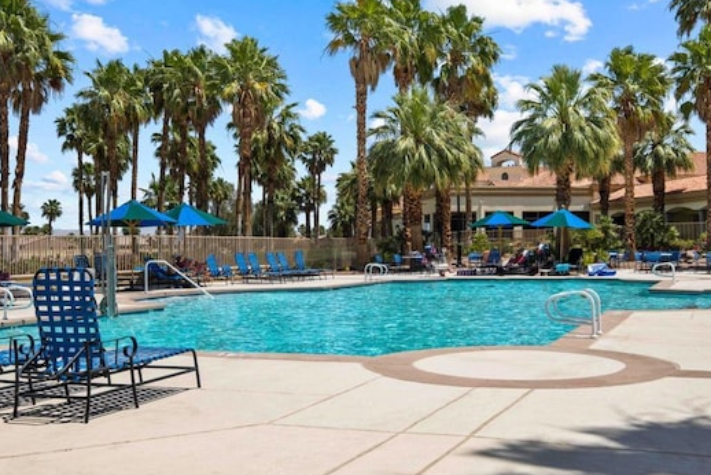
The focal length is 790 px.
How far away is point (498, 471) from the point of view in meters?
4.73

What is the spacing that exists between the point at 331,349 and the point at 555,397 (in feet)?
21.5

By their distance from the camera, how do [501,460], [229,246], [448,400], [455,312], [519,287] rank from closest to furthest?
[501,460]
[448,400]
[455,312]
[519,287]
[229,246]

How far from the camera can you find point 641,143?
47.7 m

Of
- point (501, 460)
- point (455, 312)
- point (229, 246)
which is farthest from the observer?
point (229, 246)

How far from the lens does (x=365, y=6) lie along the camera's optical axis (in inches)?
1409

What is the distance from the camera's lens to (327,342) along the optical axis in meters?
13.9

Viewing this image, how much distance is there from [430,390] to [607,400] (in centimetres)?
162

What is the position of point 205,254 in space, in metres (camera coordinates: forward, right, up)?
(31.42, -5.92, -0.67)

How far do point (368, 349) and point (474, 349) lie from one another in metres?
3.23

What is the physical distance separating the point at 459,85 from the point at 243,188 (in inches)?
501

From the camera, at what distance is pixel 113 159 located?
43476mm

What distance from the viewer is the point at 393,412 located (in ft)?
21.5

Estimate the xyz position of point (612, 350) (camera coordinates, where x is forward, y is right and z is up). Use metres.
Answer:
(9.99, 3.28, -1.45)

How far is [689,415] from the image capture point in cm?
619

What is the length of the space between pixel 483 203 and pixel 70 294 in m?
48.5

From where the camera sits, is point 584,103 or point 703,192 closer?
point 584,103

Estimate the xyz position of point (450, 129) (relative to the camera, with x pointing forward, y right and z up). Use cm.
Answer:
(3634, 442, 500)

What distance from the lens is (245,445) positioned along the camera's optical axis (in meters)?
5.54

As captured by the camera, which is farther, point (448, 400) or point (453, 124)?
point (453, 124)

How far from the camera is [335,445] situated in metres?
5.50

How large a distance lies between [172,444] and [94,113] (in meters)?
40.5

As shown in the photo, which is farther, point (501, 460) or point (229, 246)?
point (229, 246)
